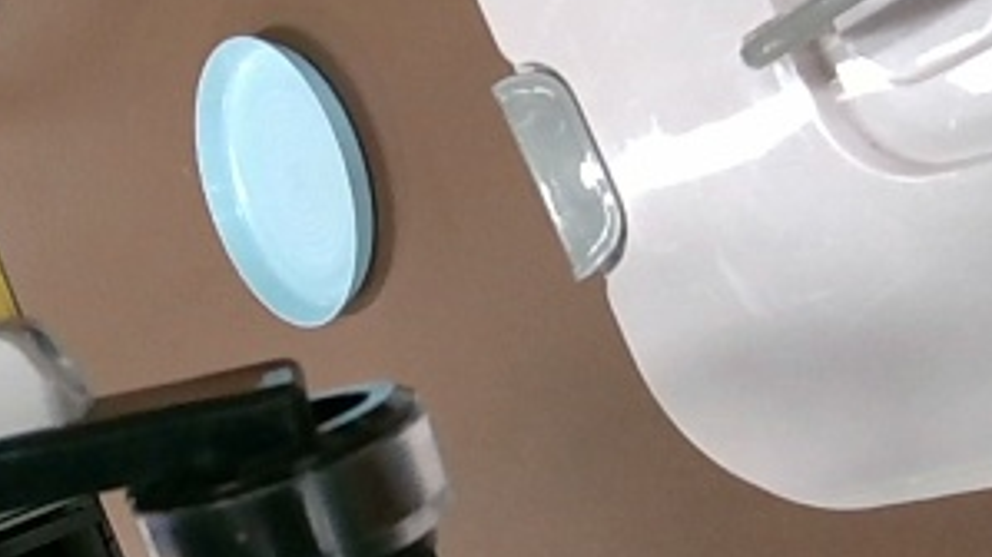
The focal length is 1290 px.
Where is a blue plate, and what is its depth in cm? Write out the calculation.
Pixel: (286, 187)
Edge pixels: (245, 38), (326, 322)
Apparent size = sqrt((326 - 245)^2 + (322 - 38)^2) = 295 px
True size ≈ 18.2 cm
Depth = focal length * true size / apparent size = 1290 * 18.2 / 295 = 79.6 cm
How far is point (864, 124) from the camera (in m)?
0.302
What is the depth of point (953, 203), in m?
0.289
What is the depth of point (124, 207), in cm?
104.7
